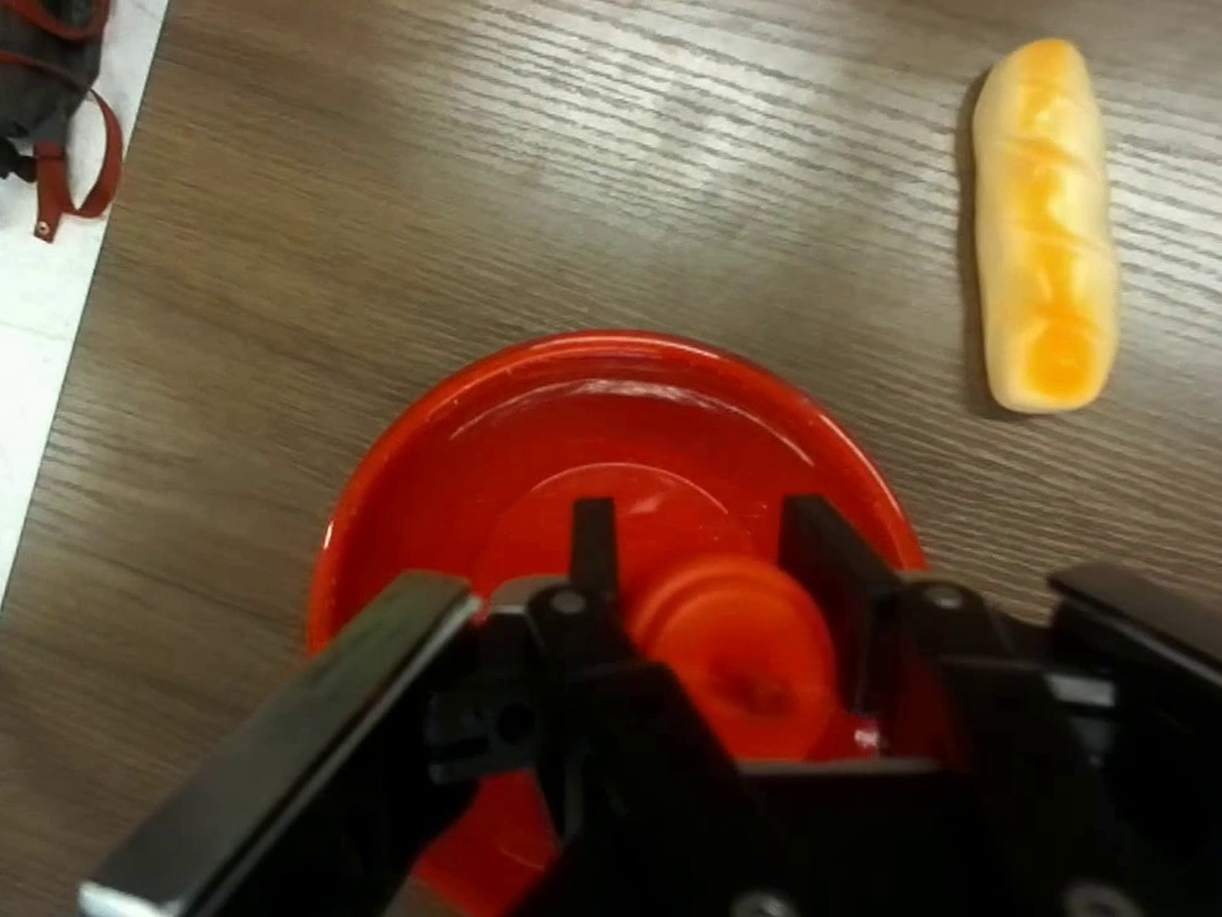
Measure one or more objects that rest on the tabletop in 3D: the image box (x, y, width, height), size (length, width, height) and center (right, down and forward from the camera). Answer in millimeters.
bread roll: [973, 39, 146, 374], [97, 30, 27], [116, -62, 267] mm

